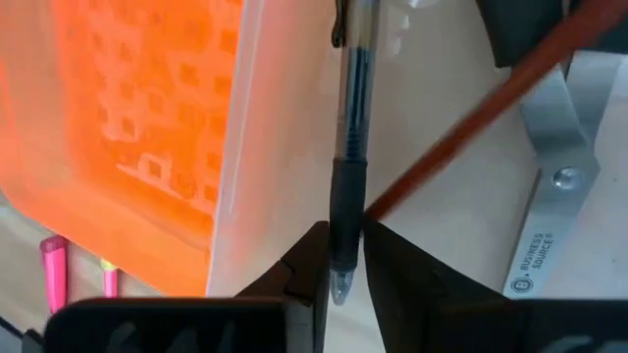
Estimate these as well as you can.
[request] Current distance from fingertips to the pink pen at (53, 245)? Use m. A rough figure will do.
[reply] Around 0.22 metres
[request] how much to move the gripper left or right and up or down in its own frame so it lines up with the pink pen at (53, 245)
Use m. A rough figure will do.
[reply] Left by 0.19 metres, down by 0.06 metres
